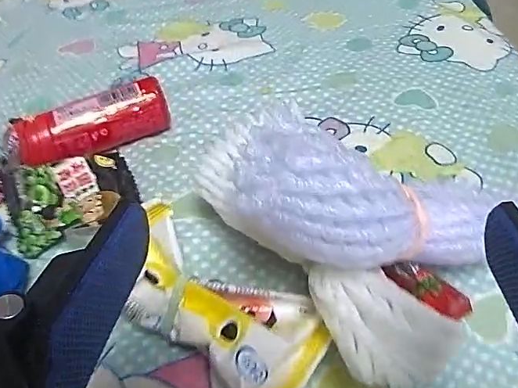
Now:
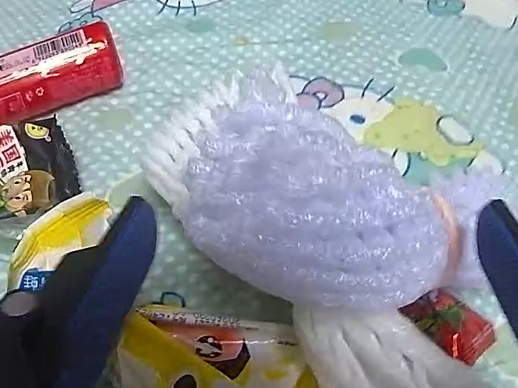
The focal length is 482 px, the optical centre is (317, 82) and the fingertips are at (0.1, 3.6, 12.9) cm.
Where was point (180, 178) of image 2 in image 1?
[225, 181]
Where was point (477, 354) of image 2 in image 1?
[454, 316]
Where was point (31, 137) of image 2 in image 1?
[101, 166]
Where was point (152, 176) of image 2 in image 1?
[201, 188]
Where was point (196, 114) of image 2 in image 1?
[234, 141]
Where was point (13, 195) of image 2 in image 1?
[87, 210]
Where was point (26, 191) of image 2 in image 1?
[98, 206]
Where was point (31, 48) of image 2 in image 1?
[94, 97]
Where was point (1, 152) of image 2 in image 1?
[75, 177]
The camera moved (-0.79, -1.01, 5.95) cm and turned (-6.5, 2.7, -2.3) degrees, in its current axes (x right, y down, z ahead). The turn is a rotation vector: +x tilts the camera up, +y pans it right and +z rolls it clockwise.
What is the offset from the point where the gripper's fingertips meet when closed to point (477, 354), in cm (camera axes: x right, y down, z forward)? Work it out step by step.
In image 1: (454, 316)
Lens distortion: too large to triangulate
Estimated depth ~ 13.9 cm
Right of the camera ~ 5.5 cm
Down from the camera ~ 9.3 cm
Offset = (right, down, depth) - fingertips = (5.5, 9.3, 13.9) - (0.1, 3.6, 12.9) = (5.4, 5.7, 1.0) cm
If I closed now, would that point be between the fingertips? no
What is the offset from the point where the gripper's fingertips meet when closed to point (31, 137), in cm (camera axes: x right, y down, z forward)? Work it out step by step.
In image 1: (101, 166)
Lens distortion: too large to triangulate
Estimated depth ~ 17.8 cm
Right of the camera ~ -12.1 cm
Down from the camera ~ 2.3 cm
Offset = (right, down, depth) - fingertips = (-12.1, 2.3, 17.8) - (0.1, 3.6, 12.9) = (-12.2, -1.3, 4.9) cm
If I closed now, would that point be between the fingertips? no
